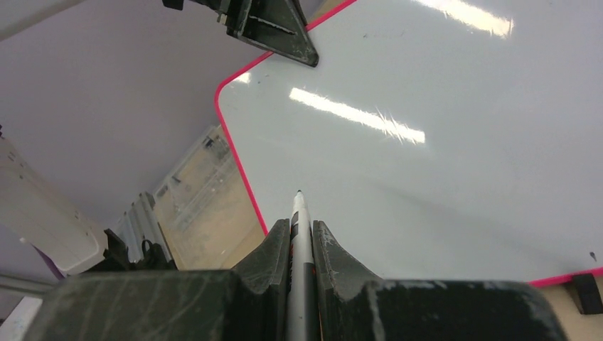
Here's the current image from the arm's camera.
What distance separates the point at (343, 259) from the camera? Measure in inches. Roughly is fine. 4 in.
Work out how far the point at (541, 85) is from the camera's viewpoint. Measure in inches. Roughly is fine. 10 in.
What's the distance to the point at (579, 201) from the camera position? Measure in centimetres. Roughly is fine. 24 cm.
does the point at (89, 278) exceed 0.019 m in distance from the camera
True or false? True.
